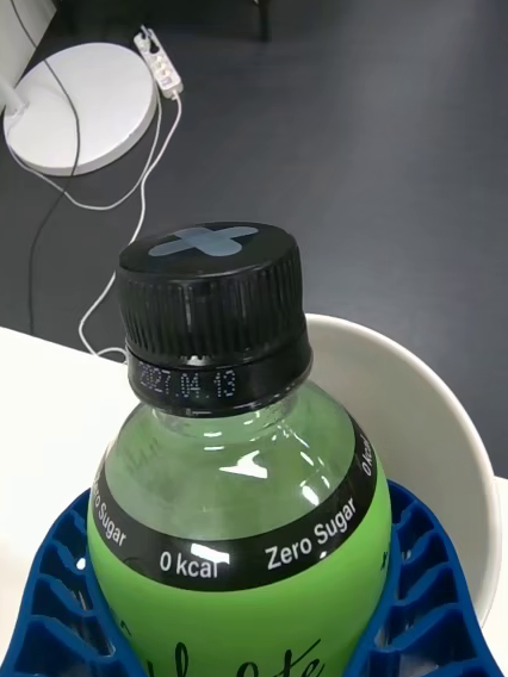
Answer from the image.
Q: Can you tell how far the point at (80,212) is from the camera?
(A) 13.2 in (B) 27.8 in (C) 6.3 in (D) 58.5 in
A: (D) 58.5 in
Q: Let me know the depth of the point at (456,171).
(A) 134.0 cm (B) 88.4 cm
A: (A) 134.0 cm
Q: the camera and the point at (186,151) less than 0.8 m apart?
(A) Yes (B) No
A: (B) No
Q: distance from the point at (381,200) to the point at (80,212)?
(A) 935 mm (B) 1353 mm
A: (A) 935 mm
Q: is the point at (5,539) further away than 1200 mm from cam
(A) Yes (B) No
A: (B) No
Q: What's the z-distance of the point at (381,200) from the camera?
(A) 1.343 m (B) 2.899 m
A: (A) 1.343 m
